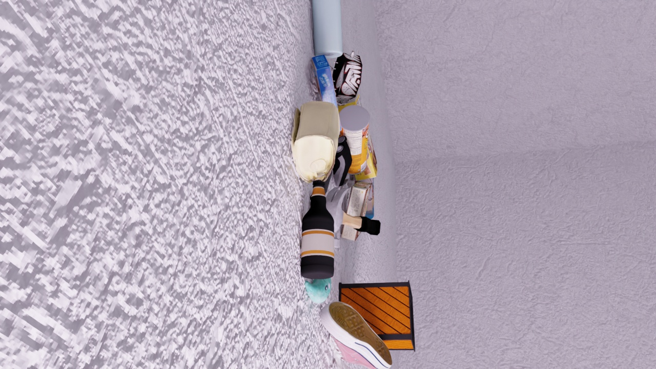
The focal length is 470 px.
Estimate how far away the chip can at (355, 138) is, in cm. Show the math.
Edge pixels: (351, 105), (361, 171)
Real size across the line of sight ~ 17.1 cm
Apparent size = sqrt((361 - 351)**2 + (171 - 105)**2) = 67 px
Distance = focal length * real size / apparent size = 470 * 17.1 / 67 = 120.0 cm
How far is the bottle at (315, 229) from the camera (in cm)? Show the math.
Edge pixels: (319, 179), (316, 279)
Real size across the line of sight ~ 18.2 cm
Apparent size = sqrt((319 - 316)**2 + (279 - 179)**2) = 100 px
Distance = focal length * real size / apparent size = 470 * 18.2 / 100 = 85.5 cm
